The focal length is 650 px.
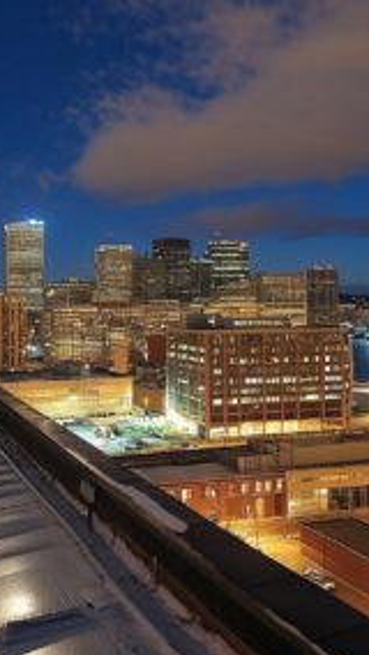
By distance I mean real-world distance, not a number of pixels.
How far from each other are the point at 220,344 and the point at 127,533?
62.3 metres

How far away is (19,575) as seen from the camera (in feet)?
9.97

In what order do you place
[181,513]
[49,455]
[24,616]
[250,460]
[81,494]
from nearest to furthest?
[24,616] < [181,513] < [81,494] < [49,455] < [250,460]

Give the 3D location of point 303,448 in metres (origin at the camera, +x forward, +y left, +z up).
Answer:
(34.80, -5.84, -6.15)

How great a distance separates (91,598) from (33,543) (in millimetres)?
732

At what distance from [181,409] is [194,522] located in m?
66.2

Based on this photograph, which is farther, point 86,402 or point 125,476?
point 86,402

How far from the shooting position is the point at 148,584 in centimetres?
300

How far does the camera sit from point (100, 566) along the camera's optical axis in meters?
3.17

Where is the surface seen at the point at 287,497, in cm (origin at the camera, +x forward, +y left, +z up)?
(3268, -468, -804)

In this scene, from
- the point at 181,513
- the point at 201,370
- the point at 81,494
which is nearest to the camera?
the point at 181,513

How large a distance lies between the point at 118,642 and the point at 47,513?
1.54 m

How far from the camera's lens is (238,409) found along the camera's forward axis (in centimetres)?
6689

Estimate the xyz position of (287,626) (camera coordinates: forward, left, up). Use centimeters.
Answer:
(224, -31, -95)

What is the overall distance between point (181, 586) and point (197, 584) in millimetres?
159

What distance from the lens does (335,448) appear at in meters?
35.7

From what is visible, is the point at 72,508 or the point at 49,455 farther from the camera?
the point at 49,455

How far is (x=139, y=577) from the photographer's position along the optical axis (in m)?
3.06

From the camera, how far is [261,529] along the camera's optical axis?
100 ft

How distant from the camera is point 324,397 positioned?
70989 mm

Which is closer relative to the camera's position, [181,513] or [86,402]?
[181,513]

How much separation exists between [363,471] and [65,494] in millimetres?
31595

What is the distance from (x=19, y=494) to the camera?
426 centimetres
